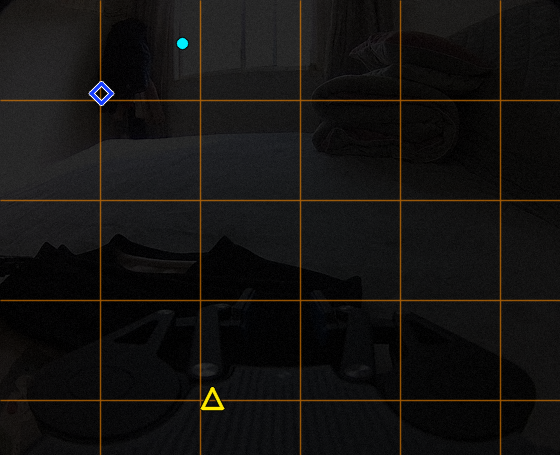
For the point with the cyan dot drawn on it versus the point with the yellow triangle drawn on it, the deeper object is the point with the cyan dot drawn on it.
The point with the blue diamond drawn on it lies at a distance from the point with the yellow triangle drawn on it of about 105.7 inches.
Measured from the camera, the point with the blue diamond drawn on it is 67.3 inches away.
